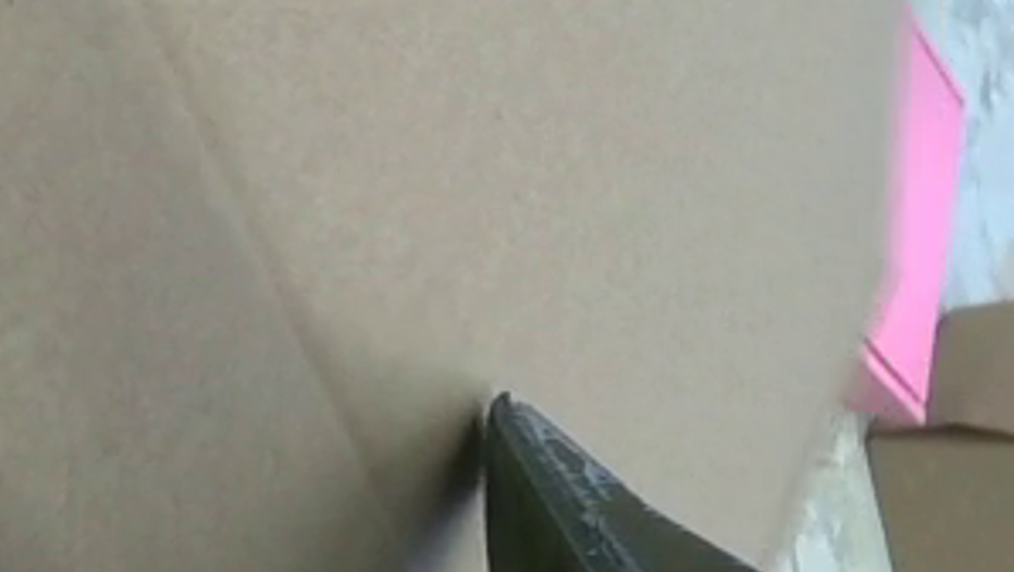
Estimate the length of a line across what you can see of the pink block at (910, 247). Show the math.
True span ≈ 13.2 cm
Edges: (884, 418), (940, 58)
Apparent span = √((940 − 884)² + (418 − 58)²) = 364 px
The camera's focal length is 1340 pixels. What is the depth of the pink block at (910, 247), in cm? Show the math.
Distance = focal length × true span / apparent span = 1340 × 13.2 / 364 = 48.6 cm
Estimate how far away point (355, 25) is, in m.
0.12
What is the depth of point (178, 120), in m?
0.10
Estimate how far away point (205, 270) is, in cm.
10.1
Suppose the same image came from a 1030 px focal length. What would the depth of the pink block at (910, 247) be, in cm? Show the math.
Distance = focal length × true span / apparent span = 1030 × 13.2 / 364 = 37.4 cm
